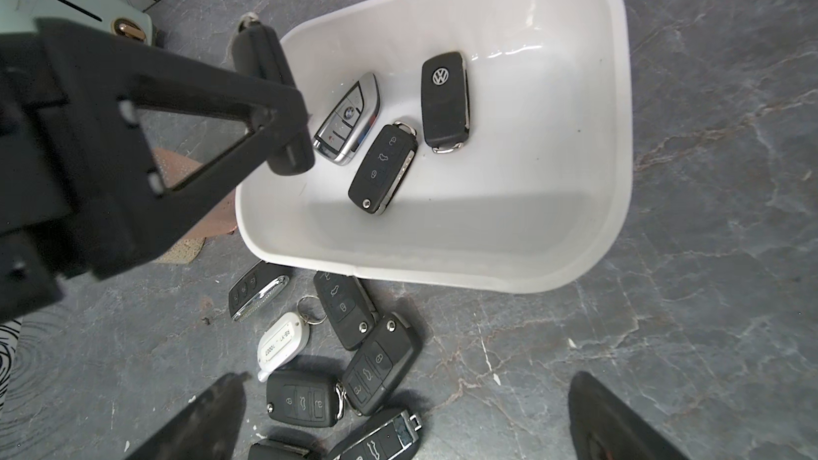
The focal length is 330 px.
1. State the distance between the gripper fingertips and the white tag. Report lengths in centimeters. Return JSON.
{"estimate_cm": 20.8}
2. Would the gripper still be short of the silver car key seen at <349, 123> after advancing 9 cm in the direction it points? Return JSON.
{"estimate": true}
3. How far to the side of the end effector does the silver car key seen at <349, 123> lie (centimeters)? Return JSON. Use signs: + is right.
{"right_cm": -5.1}
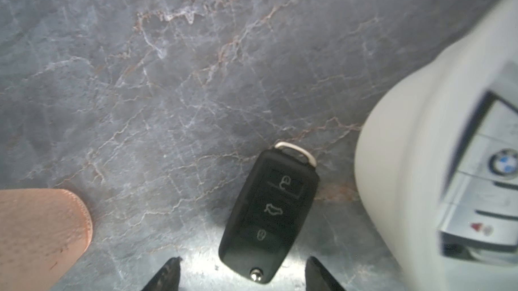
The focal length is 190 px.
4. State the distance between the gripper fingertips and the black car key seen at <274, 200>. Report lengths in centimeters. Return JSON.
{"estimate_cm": 3.2}
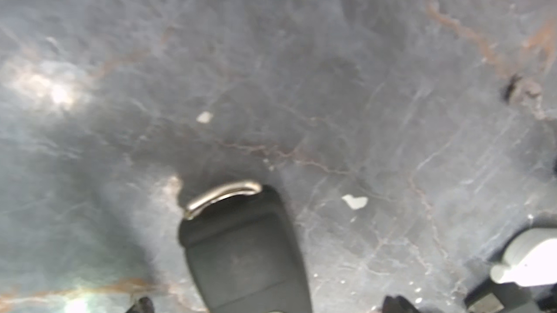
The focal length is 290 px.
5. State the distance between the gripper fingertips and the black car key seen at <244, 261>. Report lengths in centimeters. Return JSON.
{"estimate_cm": 2.3}
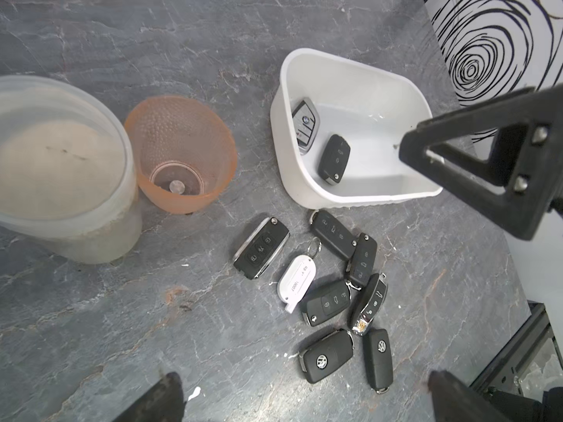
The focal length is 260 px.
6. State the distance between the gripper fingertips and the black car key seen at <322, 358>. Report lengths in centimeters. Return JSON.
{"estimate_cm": 19.3}
